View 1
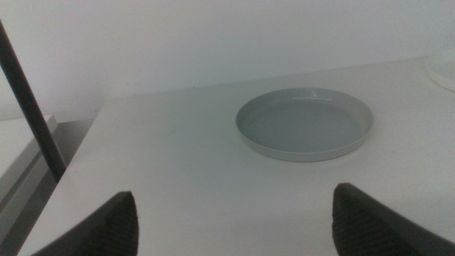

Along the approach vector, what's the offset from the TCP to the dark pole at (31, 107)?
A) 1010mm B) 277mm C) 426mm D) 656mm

B)

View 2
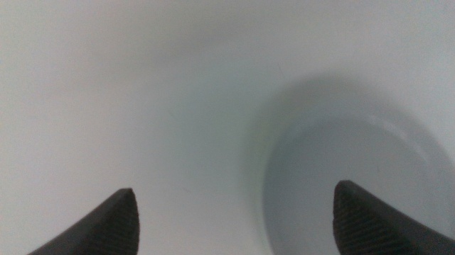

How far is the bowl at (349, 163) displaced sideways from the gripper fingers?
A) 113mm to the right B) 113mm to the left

A)

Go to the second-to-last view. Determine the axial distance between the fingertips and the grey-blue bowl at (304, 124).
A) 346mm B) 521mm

A)

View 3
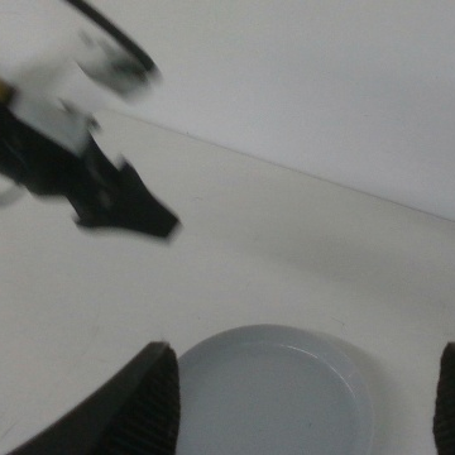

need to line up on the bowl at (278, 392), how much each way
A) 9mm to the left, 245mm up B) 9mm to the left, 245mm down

B)

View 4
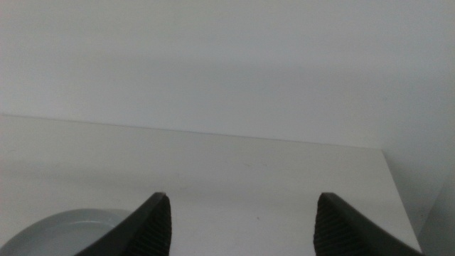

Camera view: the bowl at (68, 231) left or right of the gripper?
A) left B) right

A)

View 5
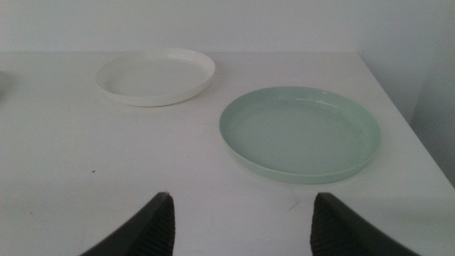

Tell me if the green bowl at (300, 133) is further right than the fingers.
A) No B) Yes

B)

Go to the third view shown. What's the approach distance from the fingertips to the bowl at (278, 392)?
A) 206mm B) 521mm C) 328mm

C)

